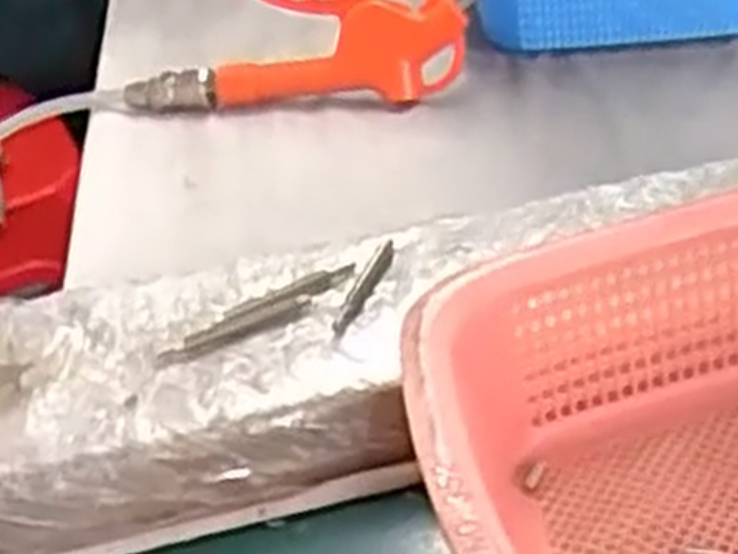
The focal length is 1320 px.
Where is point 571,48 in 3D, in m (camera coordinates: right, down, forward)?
(0.116, -0.131, 0.753)

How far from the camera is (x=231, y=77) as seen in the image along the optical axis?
747 millimetres

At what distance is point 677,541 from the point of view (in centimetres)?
42.8

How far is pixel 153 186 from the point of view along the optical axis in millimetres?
693

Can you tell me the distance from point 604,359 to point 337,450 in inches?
3.98

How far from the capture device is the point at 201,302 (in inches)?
20.71

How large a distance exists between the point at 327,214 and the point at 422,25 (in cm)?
12.8

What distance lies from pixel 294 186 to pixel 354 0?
119 millimetres

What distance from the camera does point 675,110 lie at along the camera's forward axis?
671 mm

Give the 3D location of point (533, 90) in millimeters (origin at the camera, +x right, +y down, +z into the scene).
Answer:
(91, -103, 725)

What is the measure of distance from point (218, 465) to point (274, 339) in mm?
55

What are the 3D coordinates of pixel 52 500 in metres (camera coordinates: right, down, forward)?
(-0.107, 0.076, 0.460)

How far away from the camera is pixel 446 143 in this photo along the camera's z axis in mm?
682

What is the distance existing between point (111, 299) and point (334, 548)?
0.460 ft

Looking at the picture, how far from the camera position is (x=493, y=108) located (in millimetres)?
710

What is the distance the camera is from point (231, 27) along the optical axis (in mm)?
836

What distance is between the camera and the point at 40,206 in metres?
1.27
